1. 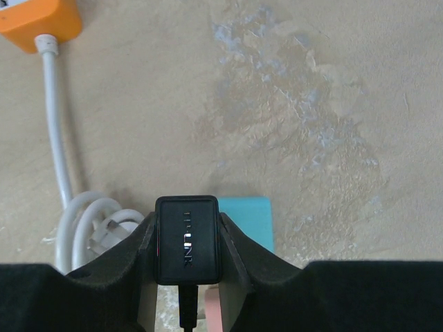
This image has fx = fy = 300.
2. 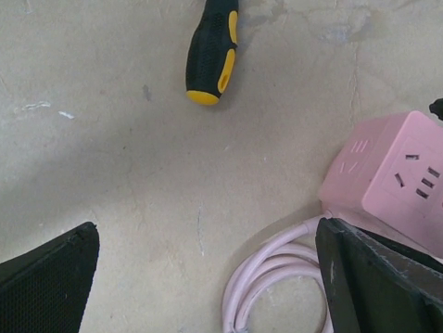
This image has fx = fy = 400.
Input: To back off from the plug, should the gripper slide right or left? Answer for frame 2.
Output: Left
